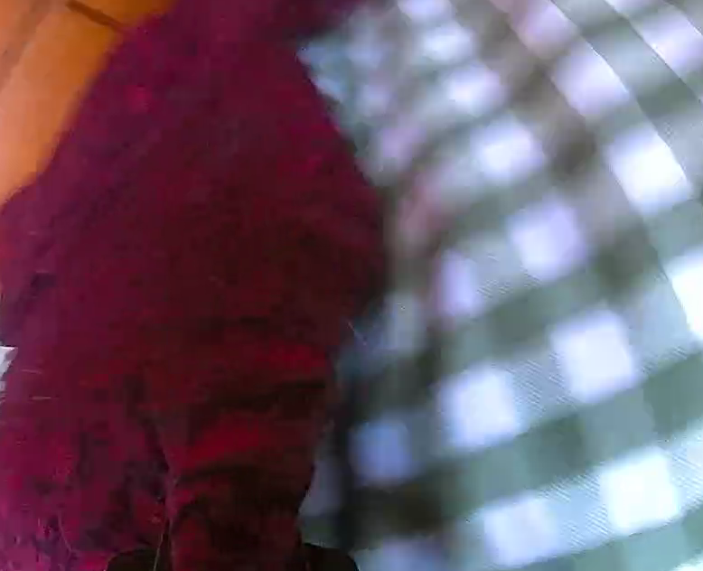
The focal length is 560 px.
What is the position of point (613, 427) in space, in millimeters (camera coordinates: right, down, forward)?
(52, 25, 98)

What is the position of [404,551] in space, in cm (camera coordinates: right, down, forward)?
(1.4, 5.9, 11.7)

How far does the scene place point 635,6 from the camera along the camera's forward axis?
132mm

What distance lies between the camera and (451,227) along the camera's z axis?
14.7cm

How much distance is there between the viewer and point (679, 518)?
82mm

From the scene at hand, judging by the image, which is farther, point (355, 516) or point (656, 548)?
point (355, 516)

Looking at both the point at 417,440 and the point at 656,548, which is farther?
the point at 417,440

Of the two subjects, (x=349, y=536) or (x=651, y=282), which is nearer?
(x=651, y=282)

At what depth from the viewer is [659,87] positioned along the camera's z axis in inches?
4.71

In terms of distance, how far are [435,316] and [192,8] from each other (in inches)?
9.67

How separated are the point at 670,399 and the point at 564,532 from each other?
0.107 ft

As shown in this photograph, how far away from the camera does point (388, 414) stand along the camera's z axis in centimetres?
13.6

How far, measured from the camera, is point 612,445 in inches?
3.81

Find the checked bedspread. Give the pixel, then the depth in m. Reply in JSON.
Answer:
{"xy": [677, 219], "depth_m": 0.105}

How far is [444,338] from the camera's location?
135mm

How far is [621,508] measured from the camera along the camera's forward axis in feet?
0.297

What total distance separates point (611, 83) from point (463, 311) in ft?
0.242
